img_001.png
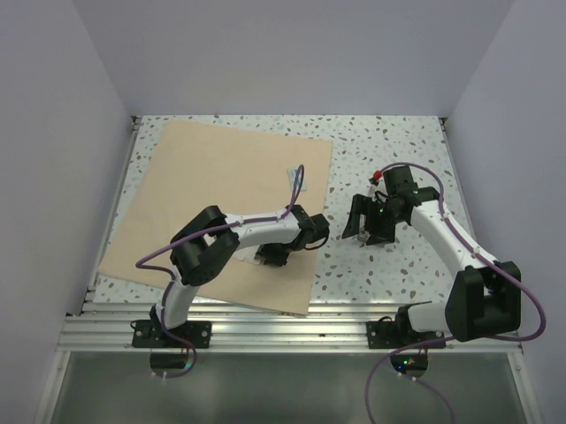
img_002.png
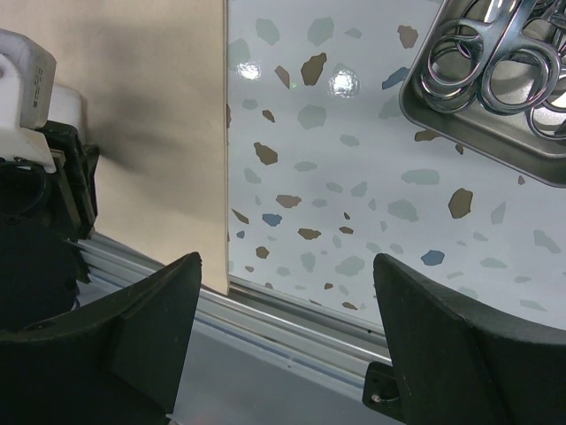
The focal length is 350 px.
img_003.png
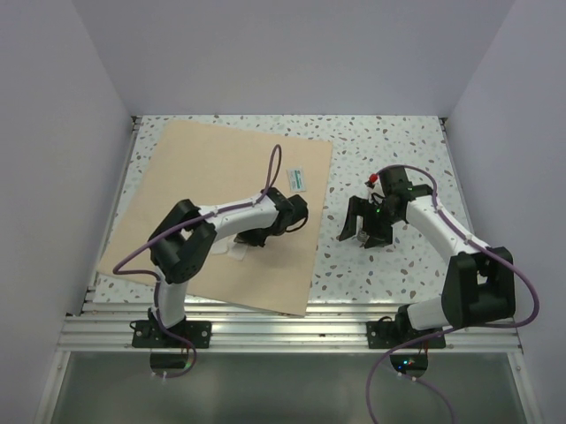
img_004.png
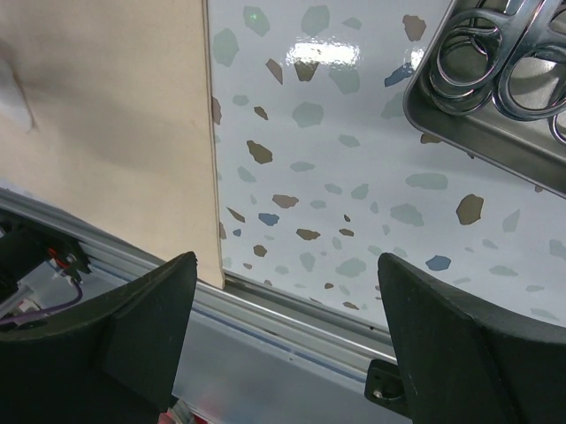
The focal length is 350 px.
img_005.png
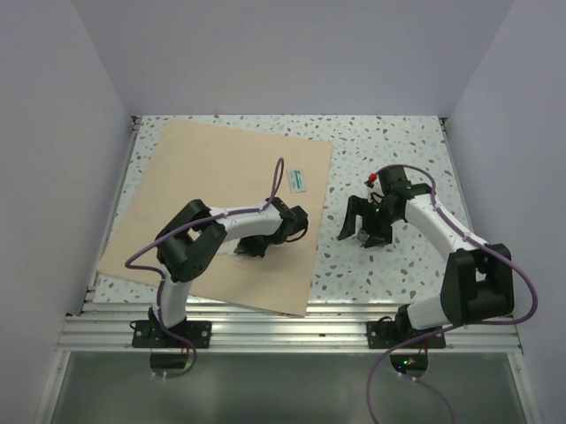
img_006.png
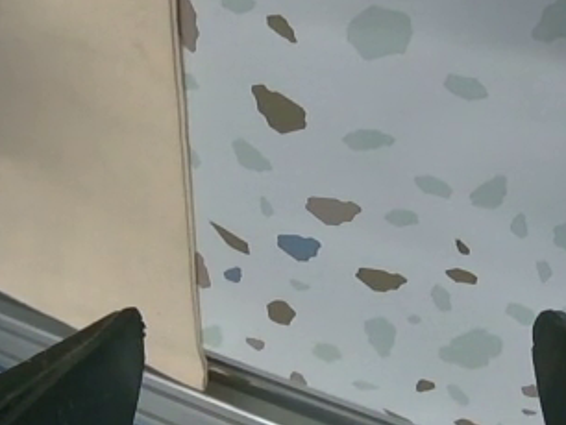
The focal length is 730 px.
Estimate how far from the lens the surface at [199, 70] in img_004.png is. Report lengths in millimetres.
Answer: 206 mm.
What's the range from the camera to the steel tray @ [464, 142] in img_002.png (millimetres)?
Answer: It's roughly 154 mm from the lens.
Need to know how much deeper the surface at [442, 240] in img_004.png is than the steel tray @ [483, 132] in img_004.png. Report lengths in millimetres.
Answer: Looks like 53 mm.
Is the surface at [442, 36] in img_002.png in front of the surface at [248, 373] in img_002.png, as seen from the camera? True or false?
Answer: true
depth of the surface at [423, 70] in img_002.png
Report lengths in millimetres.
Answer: Its depth is about 160 mm.
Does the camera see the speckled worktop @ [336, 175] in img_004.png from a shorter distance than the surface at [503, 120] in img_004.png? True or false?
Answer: false
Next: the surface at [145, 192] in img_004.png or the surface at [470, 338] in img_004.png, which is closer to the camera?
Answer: The surface at [470, 338] in img_004.png is in front.
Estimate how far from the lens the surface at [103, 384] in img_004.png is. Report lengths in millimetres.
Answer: Depth: 74 mm.
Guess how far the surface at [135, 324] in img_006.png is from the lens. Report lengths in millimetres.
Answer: About 147 mm.
